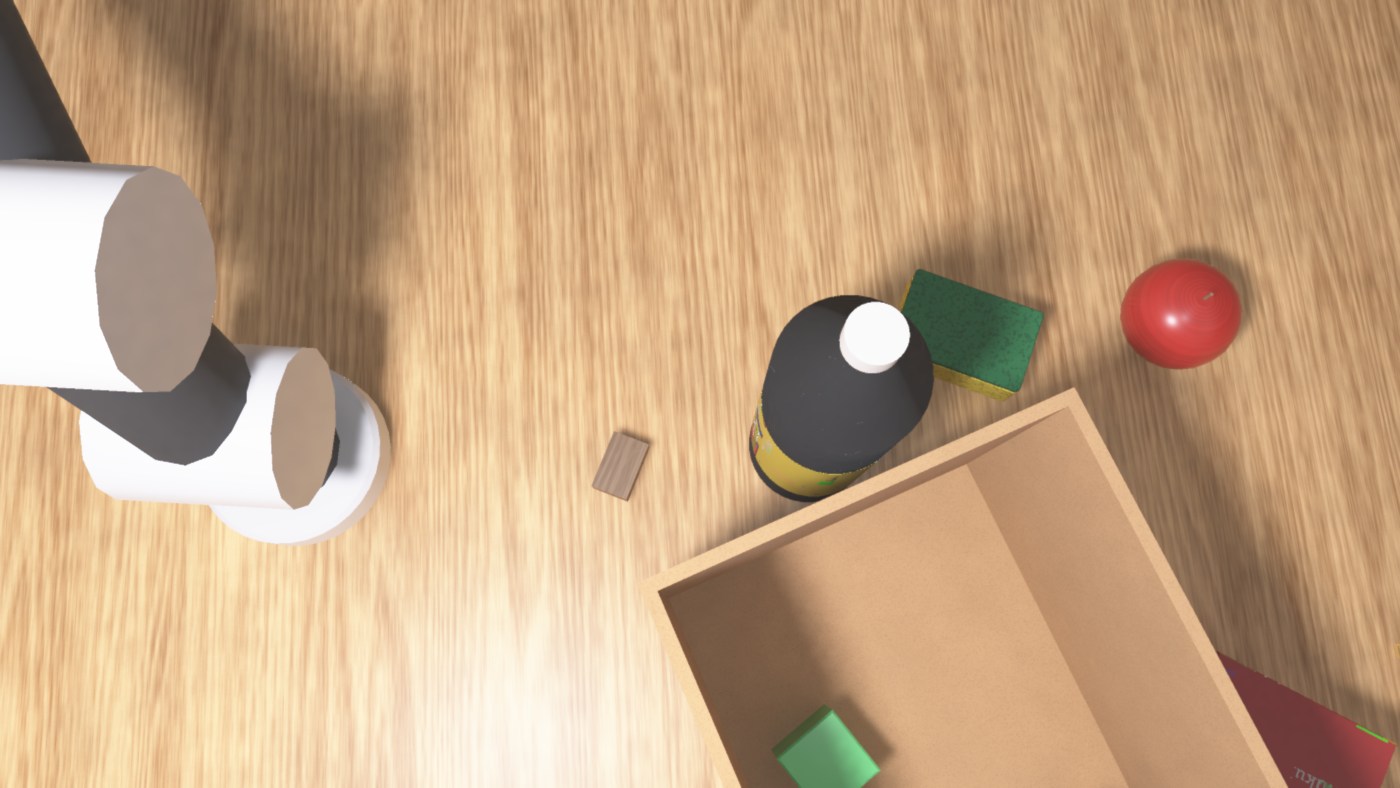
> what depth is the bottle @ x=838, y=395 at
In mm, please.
Around 508 millimeters
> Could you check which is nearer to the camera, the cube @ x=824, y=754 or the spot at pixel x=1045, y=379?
The cube @ x=824, y=754
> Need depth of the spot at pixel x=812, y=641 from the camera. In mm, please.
Around 742 millimeters
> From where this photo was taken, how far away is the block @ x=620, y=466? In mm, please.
Around 756 millimeters
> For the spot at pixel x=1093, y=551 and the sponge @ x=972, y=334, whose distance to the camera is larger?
The sponge @ x=972, y=334
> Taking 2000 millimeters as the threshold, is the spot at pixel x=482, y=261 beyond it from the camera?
No
